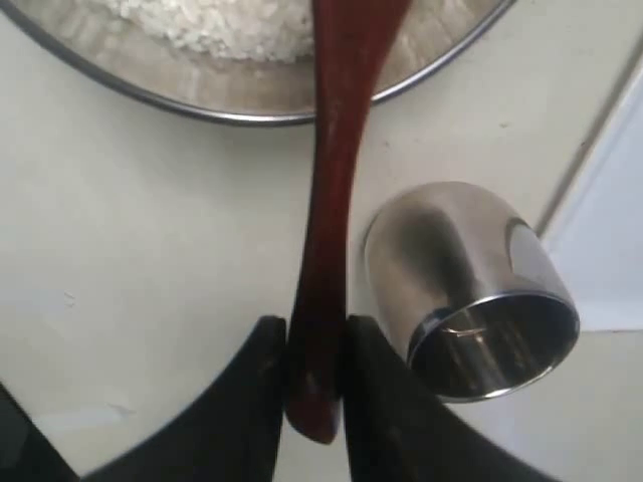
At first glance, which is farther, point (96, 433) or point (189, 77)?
point (96, 433)

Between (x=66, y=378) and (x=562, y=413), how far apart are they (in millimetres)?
355

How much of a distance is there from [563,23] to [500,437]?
1.088 ft

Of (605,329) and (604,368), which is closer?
(605,329)

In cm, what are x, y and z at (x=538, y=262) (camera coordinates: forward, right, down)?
(18.4, 8.0, 1.6)

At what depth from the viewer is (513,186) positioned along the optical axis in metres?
0.238

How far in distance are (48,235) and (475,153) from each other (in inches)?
7.54

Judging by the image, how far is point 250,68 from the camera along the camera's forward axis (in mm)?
141

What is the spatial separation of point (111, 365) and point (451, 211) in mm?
204

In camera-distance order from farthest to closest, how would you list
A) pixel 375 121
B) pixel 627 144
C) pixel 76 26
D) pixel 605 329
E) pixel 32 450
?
pixel 605 329 → pixel 32 450 → pixel 627 144 → pixel 375 121 → pixel 76 26

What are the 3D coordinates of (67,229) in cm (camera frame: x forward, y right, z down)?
(21.7, -10.9, 0.4)

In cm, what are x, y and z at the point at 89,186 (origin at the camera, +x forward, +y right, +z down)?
(20.5, -9.5, -1.4)

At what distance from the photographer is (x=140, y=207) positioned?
0.215m

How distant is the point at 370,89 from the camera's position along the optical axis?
0.299ft

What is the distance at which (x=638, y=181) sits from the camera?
246 mm

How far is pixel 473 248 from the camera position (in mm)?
184

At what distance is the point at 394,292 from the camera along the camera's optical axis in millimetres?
195

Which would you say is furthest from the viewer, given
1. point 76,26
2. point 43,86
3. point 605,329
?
point 605,329

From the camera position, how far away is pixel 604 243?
0.271 m

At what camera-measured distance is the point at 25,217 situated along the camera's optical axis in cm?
21.0

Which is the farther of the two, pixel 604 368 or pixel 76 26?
pixel 604 368

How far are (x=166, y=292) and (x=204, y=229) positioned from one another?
45mm

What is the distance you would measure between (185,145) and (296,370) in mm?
121
